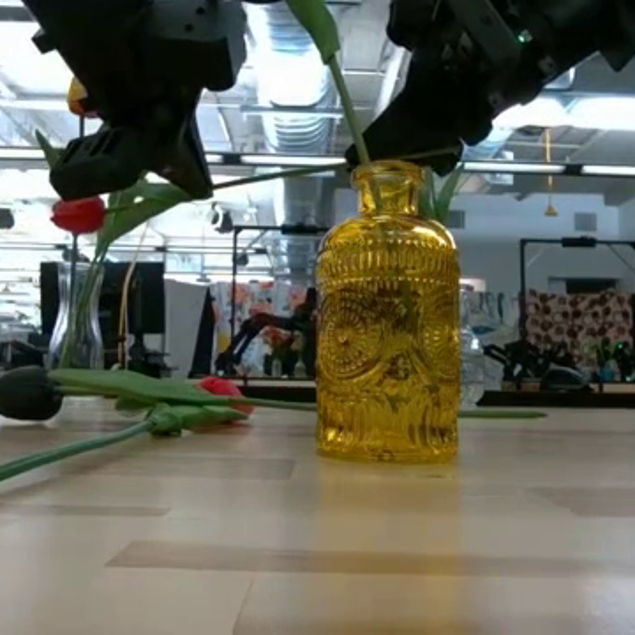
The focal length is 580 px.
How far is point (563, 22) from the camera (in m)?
0.376
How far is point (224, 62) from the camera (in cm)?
33.2
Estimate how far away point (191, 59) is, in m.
0.329
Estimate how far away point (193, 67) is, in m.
0.333
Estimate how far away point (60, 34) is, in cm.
32.8
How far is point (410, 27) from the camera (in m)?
0.410
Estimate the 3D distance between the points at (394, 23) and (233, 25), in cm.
14.3
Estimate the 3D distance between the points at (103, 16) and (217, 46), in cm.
6.5
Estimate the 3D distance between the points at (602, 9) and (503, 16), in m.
0.120
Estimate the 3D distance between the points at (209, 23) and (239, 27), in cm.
1.9
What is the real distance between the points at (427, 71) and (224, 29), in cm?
12.7
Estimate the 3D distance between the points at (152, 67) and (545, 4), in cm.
25.7
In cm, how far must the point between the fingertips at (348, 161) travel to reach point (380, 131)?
3.2
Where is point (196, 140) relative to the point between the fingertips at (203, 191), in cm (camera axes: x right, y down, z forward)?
0.0, -3.2, -2.6
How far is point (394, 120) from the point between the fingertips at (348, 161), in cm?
4.2
